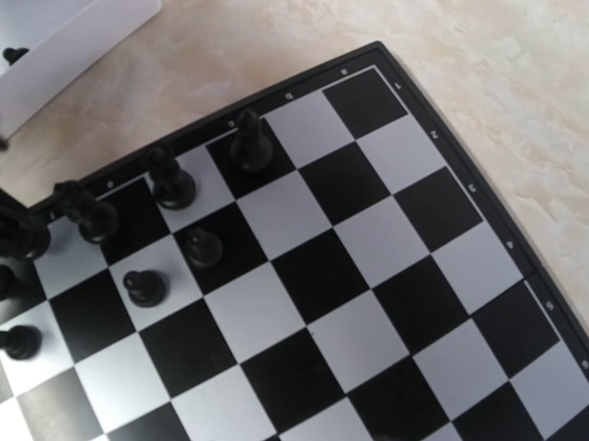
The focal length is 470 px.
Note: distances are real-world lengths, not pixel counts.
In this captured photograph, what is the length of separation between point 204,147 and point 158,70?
6.8 cm

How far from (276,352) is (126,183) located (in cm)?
10.2

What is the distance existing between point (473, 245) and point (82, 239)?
0.577ft

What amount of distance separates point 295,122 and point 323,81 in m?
0.03

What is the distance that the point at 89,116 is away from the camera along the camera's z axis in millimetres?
240

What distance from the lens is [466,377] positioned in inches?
7.27

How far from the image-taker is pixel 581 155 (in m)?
0.24

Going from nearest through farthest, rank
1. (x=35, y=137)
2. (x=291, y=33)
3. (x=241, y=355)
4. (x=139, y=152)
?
1. (x=241, y=355)
2. (x=139, y=152)
3. (x=35, y=137)
4. (x=291, y=33)

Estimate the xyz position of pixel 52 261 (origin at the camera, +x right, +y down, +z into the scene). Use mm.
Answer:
(-107, 18, 197)

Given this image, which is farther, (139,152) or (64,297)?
(139,152)

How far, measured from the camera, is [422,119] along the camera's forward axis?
22.3cm

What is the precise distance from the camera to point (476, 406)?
0.18 metres

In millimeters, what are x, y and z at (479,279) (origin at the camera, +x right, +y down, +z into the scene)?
(83, 26, 198)

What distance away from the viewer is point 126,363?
184 mm

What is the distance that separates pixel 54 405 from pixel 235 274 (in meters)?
0.10

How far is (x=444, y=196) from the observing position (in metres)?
0.21

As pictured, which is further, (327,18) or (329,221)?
(327,18)

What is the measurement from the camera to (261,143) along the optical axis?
0.658 feet

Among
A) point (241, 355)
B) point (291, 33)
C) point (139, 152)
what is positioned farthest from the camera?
point (291, 33)

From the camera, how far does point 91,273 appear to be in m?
0.20

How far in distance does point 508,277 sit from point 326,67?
5.29 inches

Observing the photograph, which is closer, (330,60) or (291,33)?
(330,60)

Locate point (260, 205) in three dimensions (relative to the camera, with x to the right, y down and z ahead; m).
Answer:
(-0.013, -0.007, 0.207)
